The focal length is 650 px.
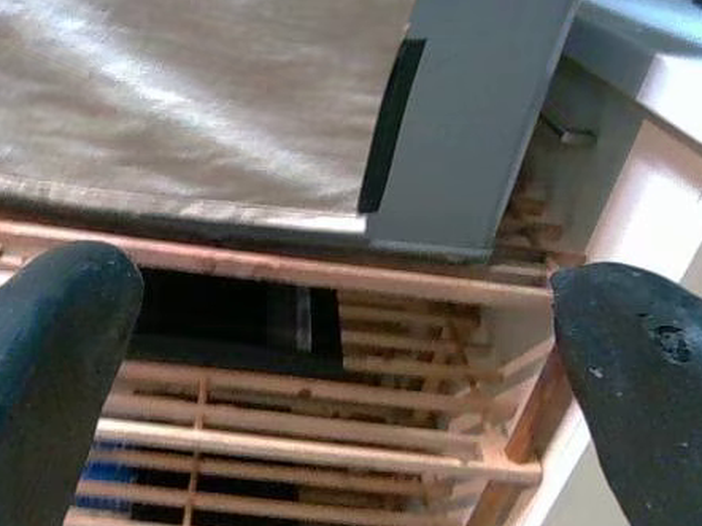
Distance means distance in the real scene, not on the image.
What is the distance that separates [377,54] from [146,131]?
0.470 ft

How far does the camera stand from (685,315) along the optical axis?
0.259ft

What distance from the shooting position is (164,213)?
401mm

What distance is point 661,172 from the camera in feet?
1.32

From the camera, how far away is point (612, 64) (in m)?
0.44

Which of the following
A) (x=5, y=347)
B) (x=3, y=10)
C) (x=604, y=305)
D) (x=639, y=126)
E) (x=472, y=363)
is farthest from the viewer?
(x=472, y=363)

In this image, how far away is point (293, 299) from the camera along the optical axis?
2.102 ft

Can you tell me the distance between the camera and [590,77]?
0.47 meters

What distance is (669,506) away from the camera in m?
0.08

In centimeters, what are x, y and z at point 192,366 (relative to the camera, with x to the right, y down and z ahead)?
(-13.8, 8.9, 55.2)

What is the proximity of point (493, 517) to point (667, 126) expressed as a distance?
1.209 ft

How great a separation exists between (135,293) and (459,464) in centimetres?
51.0

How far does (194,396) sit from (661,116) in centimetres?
41.7

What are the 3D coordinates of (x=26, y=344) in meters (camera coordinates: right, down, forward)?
(-0.034, 0.009, 0.065)

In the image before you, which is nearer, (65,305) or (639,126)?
(65,305)

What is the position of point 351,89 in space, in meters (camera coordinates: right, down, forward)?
(0.000, -0.103, 0.375)

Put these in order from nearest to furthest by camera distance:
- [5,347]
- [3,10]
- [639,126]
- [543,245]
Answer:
[5,347] → [3,10] → [639,126] → [543,245]

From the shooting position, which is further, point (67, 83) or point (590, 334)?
point (67, 83)

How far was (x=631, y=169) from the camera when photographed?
43.0 centimetres

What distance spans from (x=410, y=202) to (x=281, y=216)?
0.281 feet

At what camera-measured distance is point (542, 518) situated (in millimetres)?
573

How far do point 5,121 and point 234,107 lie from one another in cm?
13.6
